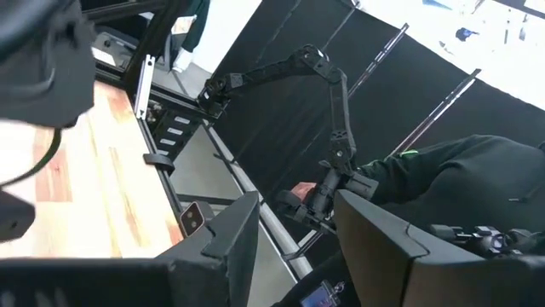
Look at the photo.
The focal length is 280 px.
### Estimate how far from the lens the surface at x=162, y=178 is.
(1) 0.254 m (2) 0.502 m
2

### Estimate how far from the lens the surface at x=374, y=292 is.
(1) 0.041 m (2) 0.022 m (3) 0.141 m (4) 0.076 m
4

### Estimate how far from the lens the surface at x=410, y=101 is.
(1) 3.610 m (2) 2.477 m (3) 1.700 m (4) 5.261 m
3

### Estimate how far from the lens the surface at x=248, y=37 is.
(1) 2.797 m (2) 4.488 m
1

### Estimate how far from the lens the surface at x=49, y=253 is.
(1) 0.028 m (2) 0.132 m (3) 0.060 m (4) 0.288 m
4

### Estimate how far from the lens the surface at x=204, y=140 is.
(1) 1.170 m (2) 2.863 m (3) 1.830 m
2

